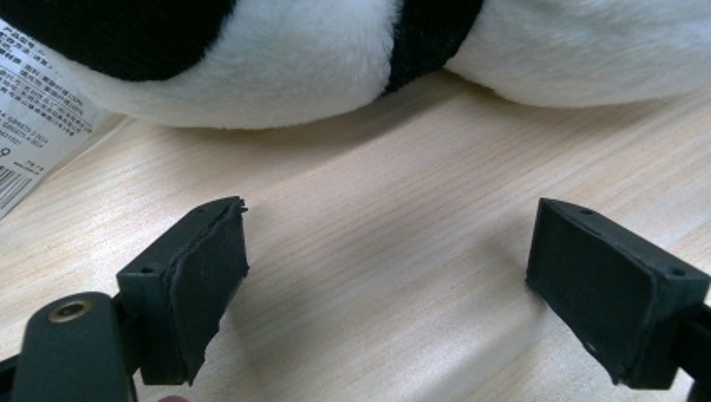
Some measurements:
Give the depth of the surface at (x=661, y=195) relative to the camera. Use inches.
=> 4.6 in
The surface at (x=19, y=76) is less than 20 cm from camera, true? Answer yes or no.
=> Yes
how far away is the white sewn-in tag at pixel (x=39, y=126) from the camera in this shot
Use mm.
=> 110 mm
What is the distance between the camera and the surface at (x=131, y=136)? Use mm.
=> 125 mm
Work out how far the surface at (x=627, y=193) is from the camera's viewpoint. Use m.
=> 0.116 m
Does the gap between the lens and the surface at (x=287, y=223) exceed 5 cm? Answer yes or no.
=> Yes
